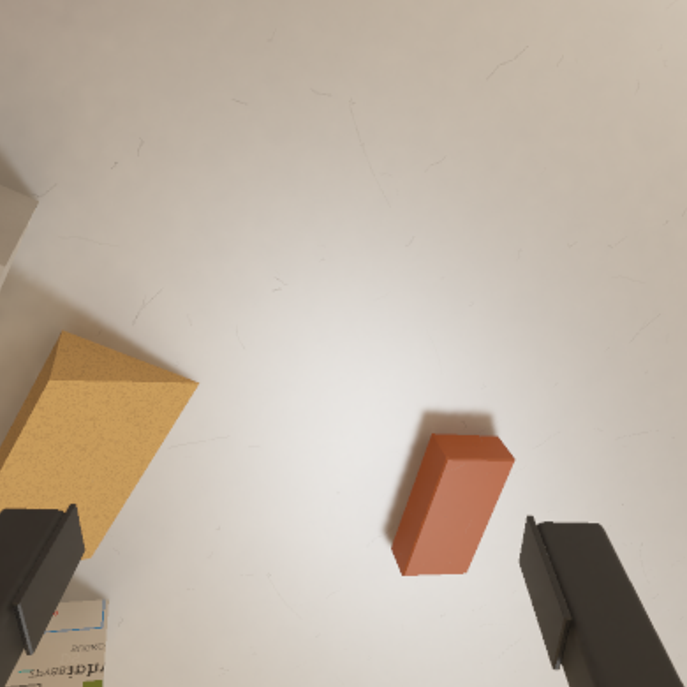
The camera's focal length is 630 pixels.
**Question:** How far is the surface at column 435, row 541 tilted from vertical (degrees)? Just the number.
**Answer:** 90

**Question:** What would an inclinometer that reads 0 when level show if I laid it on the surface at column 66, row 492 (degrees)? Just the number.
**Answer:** 31

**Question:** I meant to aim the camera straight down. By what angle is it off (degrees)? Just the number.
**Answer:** 34

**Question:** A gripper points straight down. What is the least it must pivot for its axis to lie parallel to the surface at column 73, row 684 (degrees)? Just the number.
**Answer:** 0

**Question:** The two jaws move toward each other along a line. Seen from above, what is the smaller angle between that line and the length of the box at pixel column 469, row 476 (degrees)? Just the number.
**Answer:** 77

